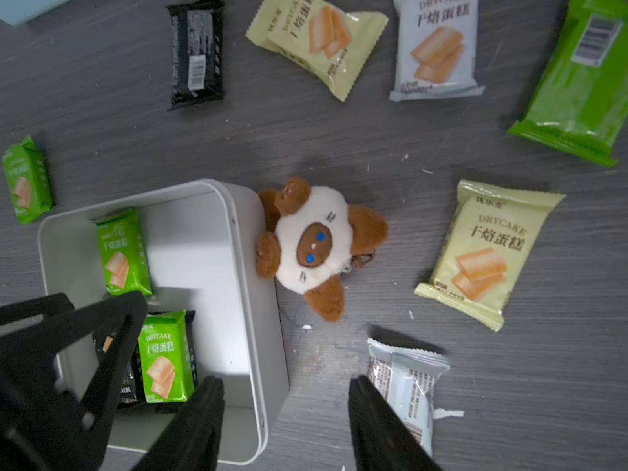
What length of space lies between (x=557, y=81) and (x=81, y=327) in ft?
0.928

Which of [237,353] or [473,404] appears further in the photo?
[237,353]

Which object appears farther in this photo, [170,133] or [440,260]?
[170,133]

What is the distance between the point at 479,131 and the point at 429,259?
0.283ft

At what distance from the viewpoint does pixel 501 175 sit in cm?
18.5

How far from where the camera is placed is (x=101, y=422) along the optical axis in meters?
0.114

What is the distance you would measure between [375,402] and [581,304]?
18.6cm

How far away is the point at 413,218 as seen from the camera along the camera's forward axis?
199 millimetres

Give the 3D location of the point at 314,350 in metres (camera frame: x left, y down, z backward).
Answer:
(0.000, 0.090, -0.223)

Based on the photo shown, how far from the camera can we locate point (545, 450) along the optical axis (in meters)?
0.191

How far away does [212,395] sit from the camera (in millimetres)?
84

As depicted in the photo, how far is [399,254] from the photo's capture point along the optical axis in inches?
7.99

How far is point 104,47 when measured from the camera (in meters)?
0.252

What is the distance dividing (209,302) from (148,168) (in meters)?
0.138

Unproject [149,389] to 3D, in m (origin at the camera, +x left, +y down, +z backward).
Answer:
(0.141, 0.123, -0.215)

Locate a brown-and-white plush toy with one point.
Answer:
(310, 244)

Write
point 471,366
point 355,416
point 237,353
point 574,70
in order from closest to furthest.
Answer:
point 355,416 → point 574,70 → point 471,366 → point 237,353

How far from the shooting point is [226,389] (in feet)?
0.785

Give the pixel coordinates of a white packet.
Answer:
[404, 387]
